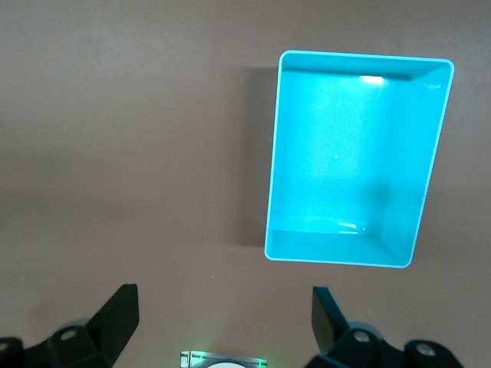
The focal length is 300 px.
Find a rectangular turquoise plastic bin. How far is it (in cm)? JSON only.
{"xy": [358, 120], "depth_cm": 52.0}
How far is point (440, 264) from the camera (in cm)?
58.7
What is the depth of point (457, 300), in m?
0.61
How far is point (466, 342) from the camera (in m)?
0.63
